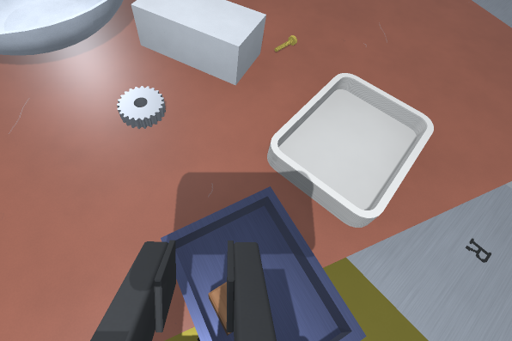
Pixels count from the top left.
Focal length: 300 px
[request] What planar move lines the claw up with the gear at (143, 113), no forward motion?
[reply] left by 5 cm; up by 5 cm
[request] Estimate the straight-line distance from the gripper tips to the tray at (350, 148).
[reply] 16 cm
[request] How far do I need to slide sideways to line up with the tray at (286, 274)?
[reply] right by 5 cm
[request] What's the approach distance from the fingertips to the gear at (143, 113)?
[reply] 12 cm
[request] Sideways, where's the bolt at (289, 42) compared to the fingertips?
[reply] right by 7 cm
